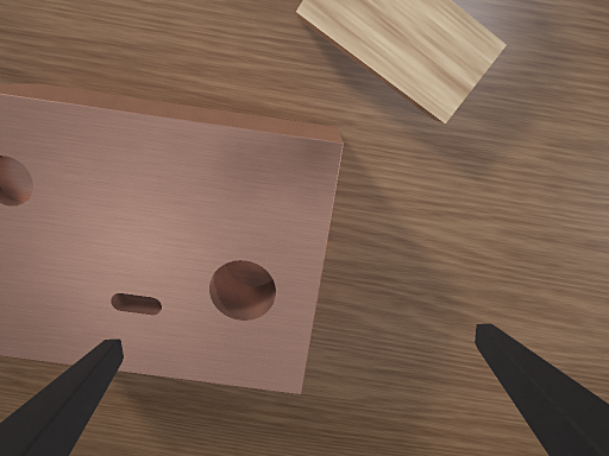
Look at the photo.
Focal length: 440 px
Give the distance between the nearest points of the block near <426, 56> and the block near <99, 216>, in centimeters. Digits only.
4.0

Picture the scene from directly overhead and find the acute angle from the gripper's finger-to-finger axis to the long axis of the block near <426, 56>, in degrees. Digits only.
36

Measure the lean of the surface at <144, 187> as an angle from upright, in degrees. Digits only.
90

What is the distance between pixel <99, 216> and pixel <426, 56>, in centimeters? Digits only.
20.4

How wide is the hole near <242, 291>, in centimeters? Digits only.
3.8

